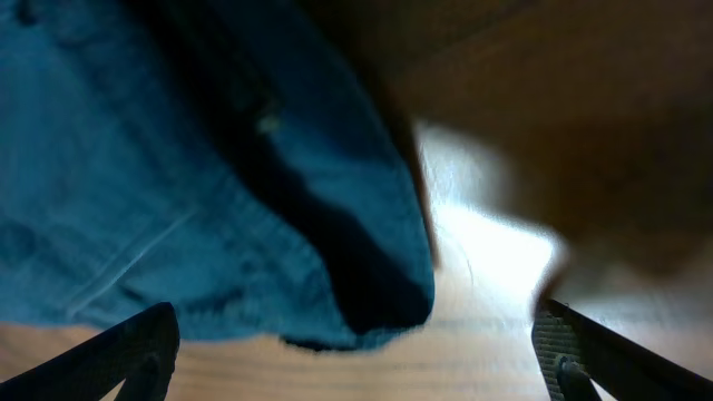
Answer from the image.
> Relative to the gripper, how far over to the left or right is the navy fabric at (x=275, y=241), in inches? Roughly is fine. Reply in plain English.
Taken left-right from the claw, the navy fabric at (x=275, y=241) is located 1 in left.
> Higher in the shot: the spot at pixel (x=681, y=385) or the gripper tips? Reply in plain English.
The gripper tips are higher in the shot.
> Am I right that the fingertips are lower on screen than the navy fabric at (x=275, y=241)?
Yes.
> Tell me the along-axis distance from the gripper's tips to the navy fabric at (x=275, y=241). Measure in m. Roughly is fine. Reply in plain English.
Along the tool axis, the navy fabric at (x=275, y=241) sits beyond the tool tip by 0.02 m.
